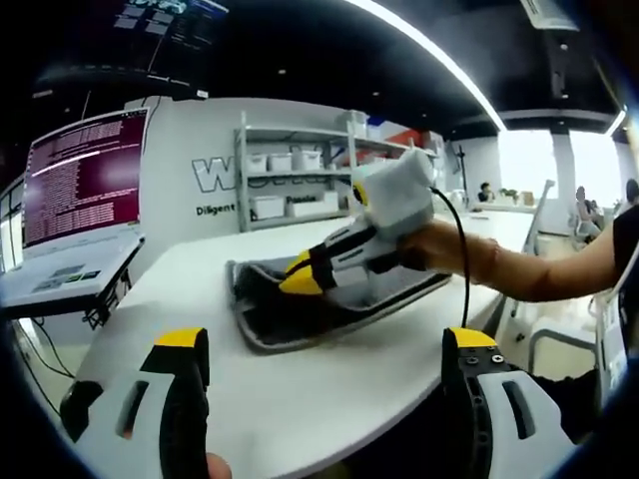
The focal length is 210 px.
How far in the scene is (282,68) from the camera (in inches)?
77.82

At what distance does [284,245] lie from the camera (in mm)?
729

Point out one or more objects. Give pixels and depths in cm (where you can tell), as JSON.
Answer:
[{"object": "white table", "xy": [201, 288], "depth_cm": 37.5}, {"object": "purple screen", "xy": [86, 174]}, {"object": "grey towel", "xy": [300, 324], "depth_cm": 24.1}]

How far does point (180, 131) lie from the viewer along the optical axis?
6.801 feet

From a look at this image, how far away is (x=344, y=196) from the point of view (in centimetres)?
330.1

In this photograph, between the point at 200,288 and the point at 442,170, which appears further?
the point at 442,170

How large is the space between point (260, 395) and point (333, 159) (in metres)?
3.578

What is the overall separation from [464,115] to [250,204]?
4962mm

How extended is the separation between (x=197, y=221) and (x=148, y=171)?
38.99 inches

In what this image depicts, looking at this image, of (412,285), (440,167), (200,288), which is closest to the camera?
(412,285)

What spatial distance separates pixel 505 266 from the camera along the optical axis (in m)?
0.169

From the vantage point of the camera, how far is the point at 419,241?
200mm

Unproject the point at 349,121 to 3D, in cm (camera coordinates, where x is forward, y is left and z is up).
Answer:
(269.6, -37.0, 168.4)

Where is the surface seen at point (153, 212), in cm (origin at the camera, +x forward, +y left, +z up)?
(200.9, 214.6, 33.4)

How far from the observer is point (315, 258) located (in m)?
0.256

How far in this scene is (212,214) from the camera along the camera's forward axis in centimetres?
251.3

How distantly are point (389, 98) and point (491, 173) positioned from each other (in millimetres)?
3668

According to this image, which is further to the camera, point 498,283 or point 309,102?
point 309,102
